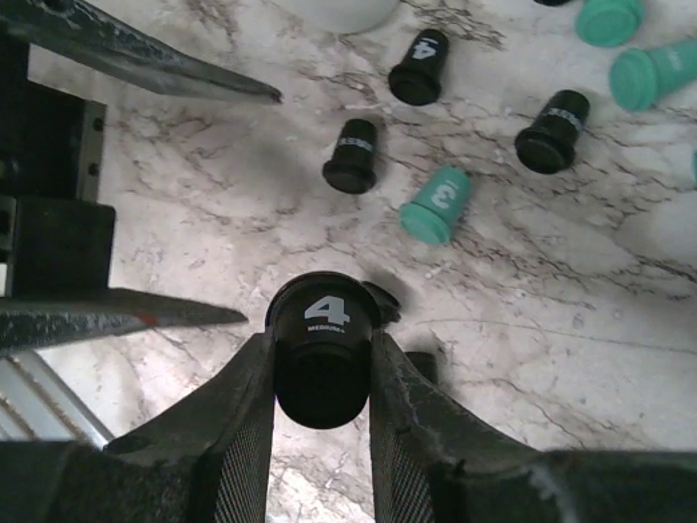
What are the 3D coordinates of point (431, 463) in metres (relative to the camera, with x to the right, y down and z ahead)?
(0.010, 0.024, 0.060)

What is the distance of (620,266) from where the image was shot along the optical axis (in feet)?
1.027

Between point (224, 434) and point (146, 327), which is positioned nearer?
point (224, 434)

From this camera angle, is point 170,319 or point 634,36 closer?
point 170,319

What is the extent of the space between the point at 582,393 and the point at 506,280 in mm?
79

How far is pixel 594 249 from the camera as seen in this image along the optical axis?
31.9 cm

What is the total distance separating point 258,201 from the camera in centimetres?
38.1

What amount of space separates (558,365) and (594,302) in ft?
0.140

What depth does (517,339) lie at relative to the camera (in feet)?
1.048

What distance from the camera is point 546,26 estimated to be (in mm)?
354

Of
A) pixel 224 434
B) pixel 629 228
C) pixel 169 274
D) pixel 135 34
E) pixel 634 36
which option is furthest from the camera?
pixel 169 274

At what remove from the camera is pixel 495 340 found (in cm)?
32.2

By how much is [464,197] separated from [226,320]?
178mm

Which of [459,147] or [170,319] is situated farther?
[459,147]

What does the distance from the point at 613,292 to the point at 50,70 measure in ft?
1.588

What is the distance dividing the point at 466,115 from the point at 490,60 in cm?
4.1

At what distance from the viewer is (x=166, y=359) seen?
14.76 inches

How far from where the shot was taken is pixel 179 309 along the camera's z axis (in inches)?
8.05

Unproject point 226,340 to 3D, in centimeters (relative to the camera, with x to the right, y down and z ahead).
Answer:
(-8.6, 5.6, 36.6)

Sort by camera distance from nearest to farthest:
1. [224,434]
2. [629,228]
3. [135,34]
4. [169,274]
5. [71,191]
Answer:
[224,434]
[135,34]
[71,191]
[629,228]
[169,274]

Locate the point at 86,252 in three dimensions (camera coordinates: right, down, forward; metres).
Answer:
(-0.115, -0.004, 0.227)

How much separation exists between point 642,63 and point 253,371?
298 mm

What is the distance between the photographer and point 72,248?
0.220 m
